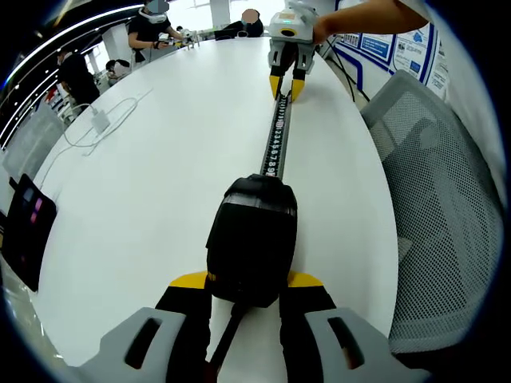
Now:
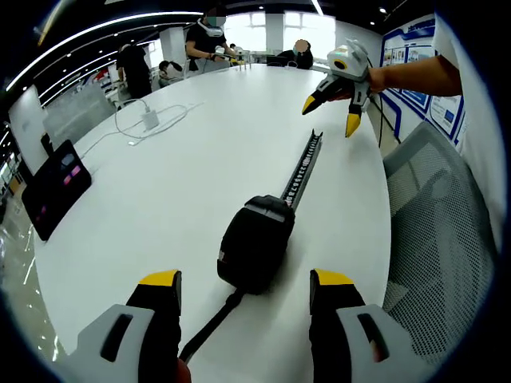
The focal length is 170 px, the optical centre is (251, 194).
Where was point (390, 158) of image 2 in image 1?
[366, 110]
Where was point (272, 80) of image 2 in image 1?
[223, 54]
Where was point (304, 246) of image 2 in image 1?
[303, 222]
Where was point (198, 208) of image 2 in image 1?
[168, 207]
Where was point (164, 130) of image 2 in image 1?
[117, 128]
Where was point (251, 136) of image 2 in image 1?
[211, 110]
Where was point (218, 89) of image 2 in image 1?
[167, 72]
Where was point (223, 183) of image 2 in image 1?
[190, 169]
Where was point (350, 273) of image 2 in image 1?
[360, 241]
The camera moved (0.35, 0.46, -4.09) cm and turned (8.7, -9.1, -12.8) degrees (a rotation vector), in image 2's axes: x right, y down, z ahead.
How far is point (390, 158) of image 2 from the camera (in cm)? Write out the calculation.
In image 1: (366, 110)
Lens distortion: too large to triangulate
Depth ≈ 28.9 cm
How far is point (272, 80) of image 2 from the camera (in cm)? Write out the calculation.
In image 1: (223, 54)
Lens distortion: too large to triangulate
Depth ≈ 78.0 cm
